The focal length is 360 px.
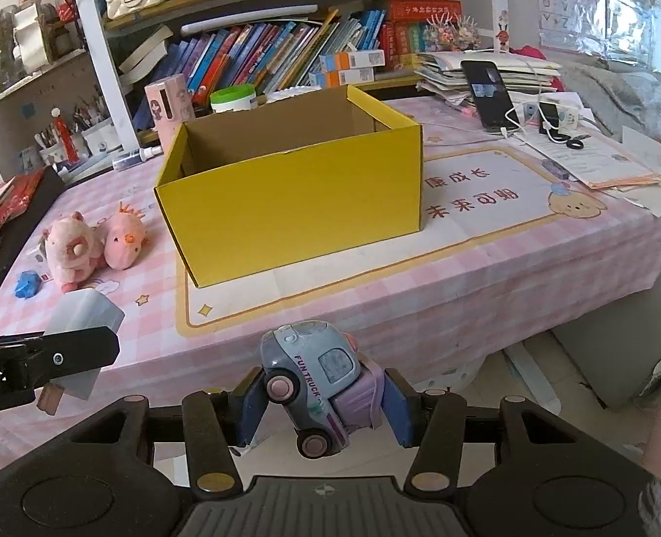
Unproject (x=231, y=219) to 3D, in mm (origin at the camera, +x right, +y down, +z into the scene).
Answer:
(-86, -43, 313)

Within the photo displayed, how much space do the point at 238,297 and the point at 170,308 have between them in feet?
0.240

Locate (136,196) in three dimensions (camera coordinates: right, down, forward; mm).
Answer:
(-334, -129, 561)

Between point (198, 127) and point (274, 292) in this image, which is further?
point (198, 127)

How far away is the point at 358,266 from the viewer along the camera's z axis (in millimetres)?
350

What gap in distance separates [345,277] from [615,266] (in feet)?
1.321

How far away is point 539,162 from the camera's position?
49.4cm

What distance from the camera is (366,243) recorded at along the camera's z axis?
0.369m

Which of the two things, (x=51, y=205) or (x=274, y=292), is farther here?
(x=51, y=205)

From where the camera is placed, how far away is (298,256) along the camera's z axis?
35.7 cm

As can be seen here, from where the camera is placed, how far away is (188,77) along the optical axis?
2.352ft

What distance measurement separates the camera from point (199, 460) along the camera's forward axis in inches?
2.36

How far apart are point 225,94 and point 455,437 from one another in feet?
2.320

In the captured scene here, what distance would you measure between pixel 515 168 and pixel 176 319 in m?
0.488

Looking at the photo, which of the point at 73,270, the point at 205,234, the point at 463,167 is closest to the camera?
the point at 205,234

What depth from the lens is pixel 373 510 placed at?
48 mm

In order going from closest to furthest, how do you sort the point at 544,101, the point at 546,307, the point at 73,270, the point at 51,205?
the point at 73,270 → the point at 546,307 → the point at 544,101 → the point at 51,205

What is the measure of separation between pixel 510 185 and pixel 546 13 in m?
1.200

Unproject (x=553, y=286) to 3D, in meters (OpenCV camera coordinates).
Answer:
(0.271, 0.018, 0.386)

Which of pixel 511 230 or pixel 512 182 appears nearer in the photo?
pixel 511 230

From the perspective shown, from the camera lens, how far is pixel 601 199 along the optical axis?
15.95 inches

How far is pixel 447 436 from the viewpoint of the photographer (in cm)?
7.0

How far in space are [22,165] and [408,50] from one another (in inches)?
43.24
